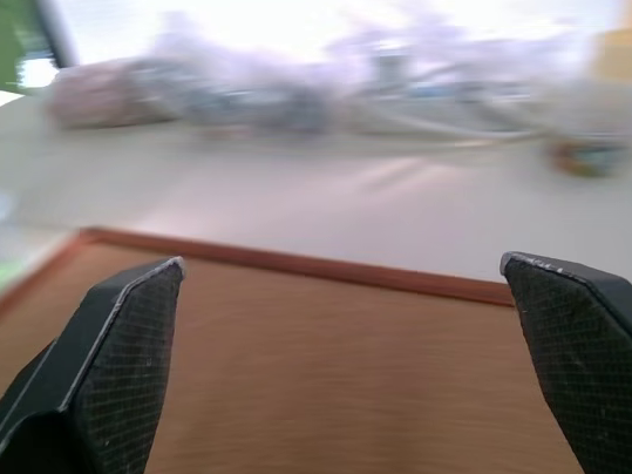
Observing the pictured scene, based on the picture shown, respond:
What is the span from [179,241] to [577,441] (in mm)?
312

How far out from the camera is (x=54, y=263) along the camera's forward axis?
34.2 cm

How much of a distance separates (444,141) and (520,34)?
0.350ft

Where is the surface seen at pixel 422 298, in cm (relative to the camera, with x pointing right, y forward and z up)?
(6.3, 27.5, -3.7)

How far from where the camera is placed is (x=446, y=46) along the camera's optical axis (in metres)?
0.421

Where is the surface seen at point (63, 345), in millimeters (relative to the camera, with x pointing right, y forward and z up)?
(-35, 61, -15)

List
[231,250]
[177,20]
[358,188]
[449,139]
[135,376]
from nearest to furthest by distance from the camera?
[135,376] → [231,250] → [358,188] → [449,139] → [177,20]

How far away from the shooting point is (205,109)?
1.656 ft

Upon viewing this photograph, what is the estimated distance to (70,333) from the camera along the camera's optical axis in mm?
63

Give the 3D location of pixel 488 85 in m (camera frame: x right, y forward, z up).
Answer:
(0.156, 0.425, 0.137)

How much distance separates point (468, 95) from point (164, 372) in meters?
0.417

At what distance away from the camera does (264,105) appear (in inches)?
19.07

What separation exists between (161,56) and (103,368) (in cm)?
56.6

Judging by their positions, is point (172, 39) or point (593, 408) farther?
point (172, 39)

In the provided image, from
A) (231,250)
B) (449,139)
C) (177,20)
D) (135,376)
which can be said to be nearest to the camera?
(135,376)

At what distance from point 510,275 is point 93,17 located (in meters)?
0.974

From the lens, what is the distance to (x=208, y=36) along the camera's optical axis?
543 mm

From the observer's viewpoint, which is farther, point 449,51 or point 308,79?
point 308,79

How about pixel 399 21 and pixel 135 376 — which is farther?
pixel 399 21

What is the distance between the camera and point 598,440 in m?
0.070

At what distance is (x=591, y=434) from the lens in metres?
0.072

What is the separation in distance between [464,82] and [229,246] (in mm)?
266

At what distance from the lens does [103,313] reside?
66 millimetres
